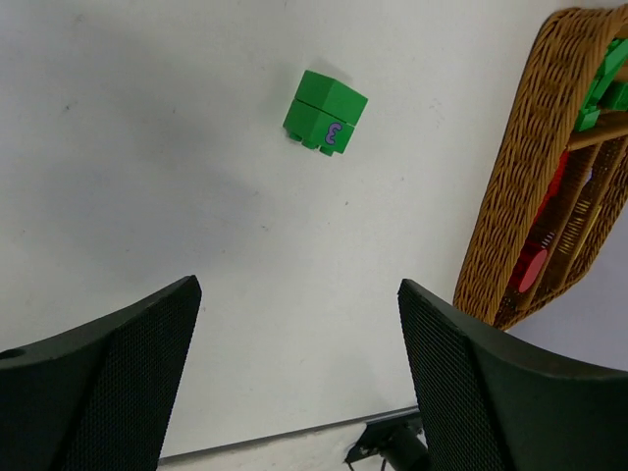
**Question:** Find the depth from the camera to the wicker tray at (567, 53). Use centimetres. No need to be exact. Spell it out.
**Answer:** thirty-four centimetres

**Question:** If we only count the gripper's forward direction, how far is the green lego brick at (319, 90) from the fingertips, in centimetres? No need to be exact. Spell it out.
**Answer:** thirteen centimetres

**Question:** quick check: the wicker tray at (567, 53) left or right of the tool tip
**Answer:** right

